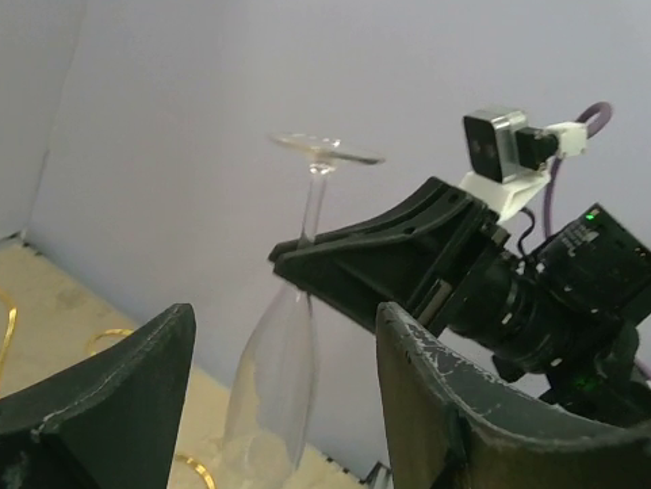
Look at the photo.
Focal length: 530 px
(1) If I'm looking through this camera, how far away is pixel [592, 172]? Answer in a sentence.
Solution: Pixel [592, 172] sits about 664 mm away.
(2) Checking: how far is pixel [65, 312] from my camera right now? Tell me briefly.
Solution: About 811 mm from the camera.
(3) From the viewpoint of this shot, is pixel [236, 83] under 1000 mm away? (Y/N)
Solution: Y
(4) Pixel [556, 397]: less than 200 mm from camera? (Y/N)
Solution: N
